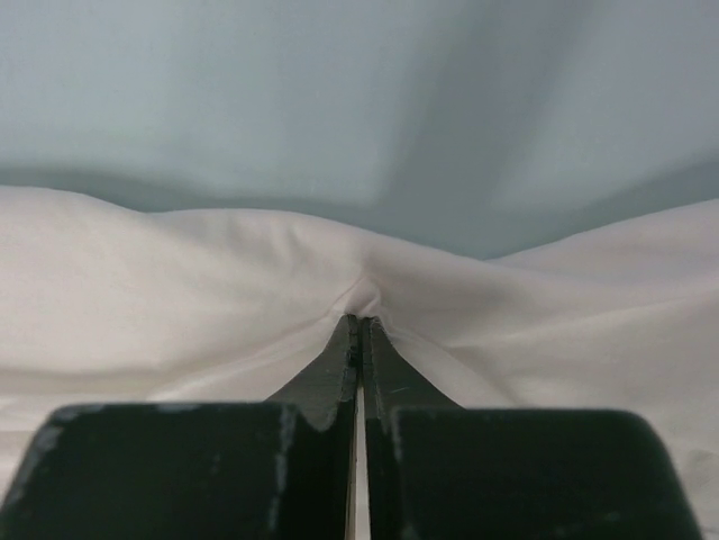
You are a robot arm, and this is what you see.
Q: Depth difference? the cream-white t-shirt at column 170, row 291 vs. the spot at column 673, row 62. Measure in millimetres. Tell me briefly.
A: Around 37 mm deeper.
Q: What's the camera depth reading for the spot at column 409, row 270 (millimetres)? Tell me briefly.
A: Its depth is about 133 mm.
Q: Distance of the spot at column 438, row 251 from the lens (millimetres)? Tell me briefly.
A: It's 132 mm away.
